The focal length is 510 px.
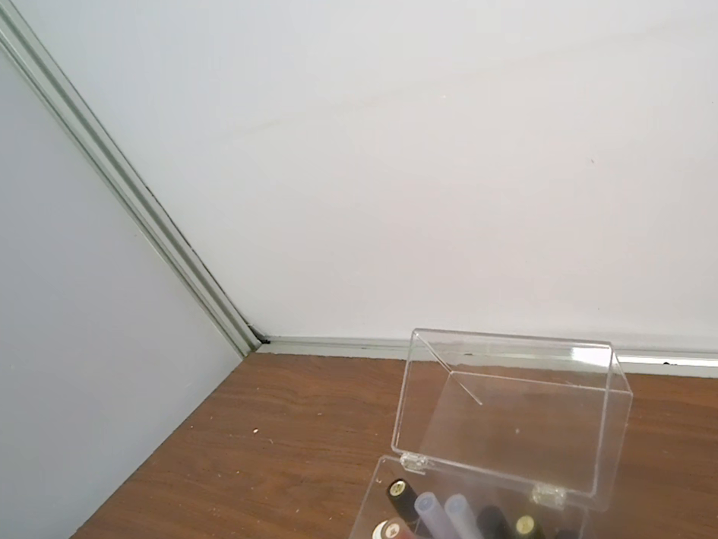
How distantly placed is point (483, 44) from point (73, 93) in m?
0.559

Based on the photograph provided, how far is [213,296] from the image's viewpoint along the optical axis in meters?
0.884

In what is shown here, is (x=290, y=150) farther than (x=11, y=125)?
No

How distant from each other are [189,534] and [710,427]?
0.569 metres

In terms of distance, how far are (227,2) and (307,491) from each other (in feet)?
1.508

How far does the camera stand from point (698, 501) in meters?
0.337

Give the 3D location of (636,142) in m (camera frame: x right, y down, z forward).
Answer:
(0.221, -0.098, 0.384)

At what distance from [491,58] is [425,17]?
6.1 cm

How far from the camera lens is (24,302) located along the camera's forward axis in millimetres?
742

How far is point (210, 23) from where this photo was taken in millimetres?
580

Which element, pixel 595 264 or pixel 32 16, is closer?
pixel 595 264

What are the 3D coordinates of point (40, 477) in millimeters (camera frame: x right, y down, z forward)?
(-381, 247, 736)

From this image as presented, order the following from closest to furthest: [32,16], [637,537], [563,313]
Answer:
1. [637,537]
2. [563,313]
3. [32,16]

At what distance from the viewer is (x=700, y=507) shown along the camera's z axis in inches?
13.06

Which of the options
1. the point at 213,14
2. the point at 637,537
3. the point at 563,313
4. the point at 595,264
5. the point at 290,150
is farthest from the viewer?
the point at 290,150

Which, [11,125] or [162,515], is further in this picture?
[11,125]

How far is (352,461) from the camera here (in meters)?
0.584

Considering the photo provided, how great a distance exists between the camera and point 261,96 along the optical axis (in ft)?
1.964

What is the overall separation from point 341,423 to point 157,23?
0.440m

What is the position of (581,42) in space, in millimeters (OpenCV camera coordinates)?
(166, -158, 373)

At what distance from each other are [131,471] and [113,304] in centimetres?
22.2

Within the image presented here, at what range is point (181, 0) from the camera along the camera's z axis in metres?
0.585

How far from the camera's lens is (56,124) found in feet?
2.539
